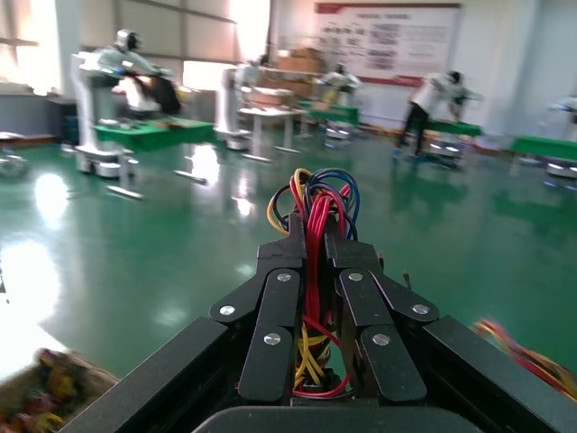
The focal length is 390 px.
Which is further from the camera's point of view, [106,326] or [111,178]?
[111,178]

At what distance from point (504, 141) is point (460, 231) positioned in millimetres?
4573

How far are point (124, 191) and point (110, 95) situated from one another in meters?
1.203

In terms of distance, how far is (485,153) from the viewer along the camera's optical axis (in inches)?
306.45

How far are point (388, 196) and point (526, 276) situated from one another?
2.032 metres

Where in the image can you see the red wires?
[316,212]

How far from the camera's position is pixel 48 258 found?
2774 millimetres

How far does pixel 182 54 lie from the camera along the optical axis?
26.390 feet

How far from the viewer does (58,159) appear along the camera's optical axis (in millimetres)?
5349

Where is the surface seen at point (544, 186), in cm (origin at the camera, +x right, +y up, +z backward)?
(387.1, 45.5, -591.0)

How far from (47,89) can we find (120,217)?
3919mm

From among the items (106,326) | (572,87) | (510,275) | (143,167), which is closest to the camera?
(106,326)

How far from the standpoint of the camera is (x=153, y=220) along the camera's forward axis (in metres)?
3.553

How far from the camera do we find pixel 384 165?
6416 mm

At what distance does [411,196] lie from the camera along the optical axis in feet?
16.450

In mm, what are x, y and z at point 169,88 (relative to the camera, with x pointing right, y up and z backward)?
(-2241, 2391, -7376)

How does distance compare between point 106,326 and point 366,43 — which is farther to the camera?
point 366,43

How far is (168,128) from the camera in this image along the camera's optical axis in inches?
157.69
